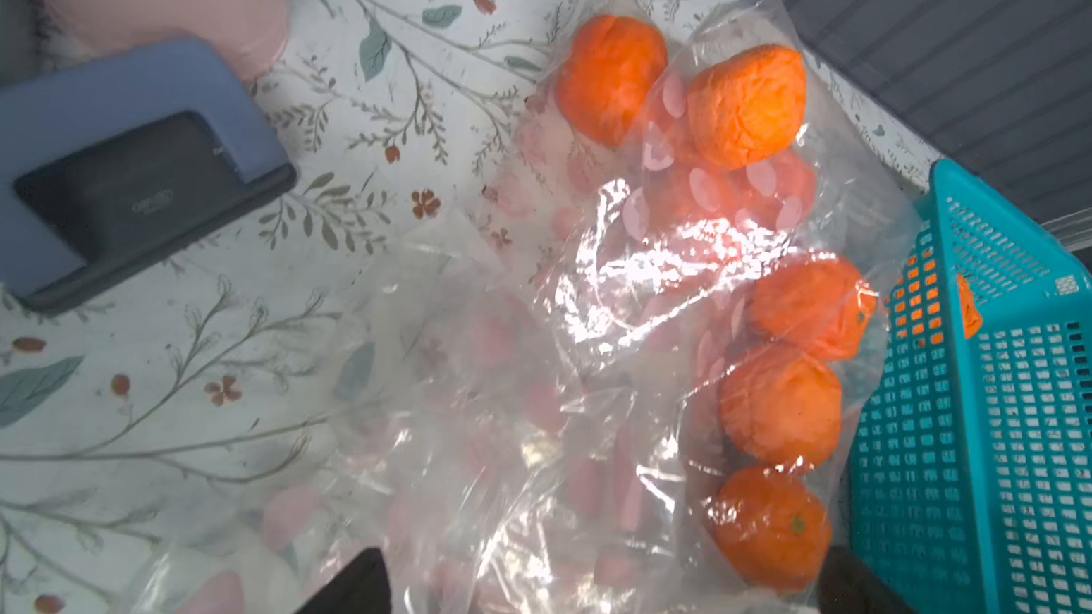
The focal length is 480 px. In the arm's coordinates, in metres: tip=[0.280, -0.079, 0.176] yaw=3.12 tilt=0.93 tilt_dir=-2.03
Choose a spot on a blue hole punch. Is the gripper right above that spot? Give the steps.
Blue hole punch: at (109, 172)
Spot straight below the gripper: (438, 522)
Gap right in the picture ≈ -0.144 m
Gap up in the picture ≈ 0.126 m
Picture right, in the arm's axes = (cos(yaw), sin(yaw)) = (cos(3.12), sin(3.12)) = (-1.000, 0.022)
Picture up, in the arm's axes = (-sin(yaw), cos(yaw)) = (-0.022, -1.000)
Move = gap right × picture right + gap up × picture up = -0.144 × (-1.000, 0.022) + 0.126 × (-0.022, -1.000) = (0.141, -0.129) m
New position = tip + move = (0.280, -0.079) + (0.141, -0.129) = (0.421, -0.208) m
Length of the move = √(0.141² + (-0.129)²) = 0.191 m
Lined up (within 0.02 m)? 0.191 ≥ 0.02, so no
